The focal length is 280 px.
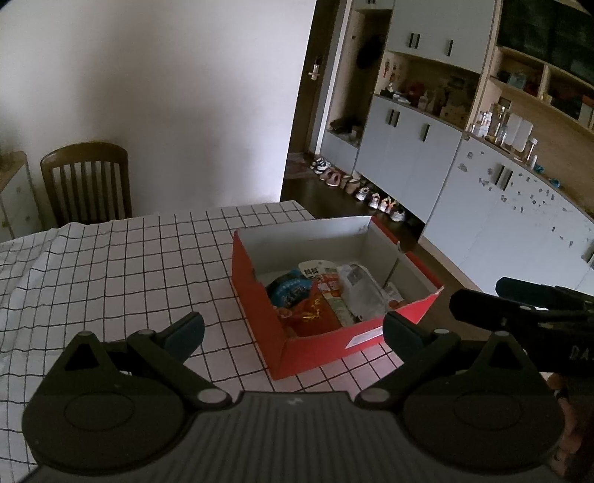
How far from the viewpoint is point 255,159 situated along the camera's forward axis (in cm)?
130.6

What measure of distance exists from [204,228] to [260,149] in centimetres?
81.8

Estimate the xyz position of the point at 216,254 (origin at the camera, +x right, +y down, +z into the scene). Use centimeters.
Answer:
(-15.1, 1.3, 53.0)

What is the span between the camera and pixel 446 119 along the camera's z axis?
70.50 inches

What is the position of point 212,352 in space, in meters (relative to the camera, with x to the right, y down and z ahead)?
(-0.117, 0.149, 0.365)

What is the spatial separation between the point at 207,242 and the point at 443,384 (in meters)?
0.544

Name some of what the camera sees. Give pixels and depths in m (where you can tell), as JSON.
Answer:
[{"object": "red cardboard box", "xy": [315, 347], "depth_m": 0.316}, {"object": "blue bag", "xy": [289, 289], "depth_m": 0.401}, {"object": "red bag", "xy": [312, 315], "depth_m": 0.338}, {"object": "clear grey packet", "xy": [362, 293]}, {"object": "wooden chair", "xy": [87, 182], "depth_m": 0.931}, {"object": "white-and-red packet", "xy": [323, 275]}]

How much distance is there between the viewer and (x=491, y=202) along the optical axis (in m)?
1.478

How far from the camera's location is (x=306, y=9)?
889 millimetres

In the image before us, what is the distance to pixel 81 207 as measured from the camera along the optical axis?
966 mm

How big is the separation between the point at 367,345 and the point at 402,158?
2061mm

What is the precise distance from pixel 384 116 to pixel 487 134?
0.939 m

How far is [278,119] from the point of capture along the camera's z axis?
121.8 centimetres

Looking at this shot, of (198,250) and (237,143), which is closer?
(198,250)

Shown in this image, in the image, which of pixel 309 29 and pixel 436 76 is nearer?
pixel 309 29

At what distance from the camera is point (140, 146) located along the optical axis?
0.998m

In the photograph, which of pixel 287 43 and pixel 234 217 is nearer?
pixel 234 217

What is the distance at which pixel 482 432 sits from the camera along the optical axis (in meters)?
0.038
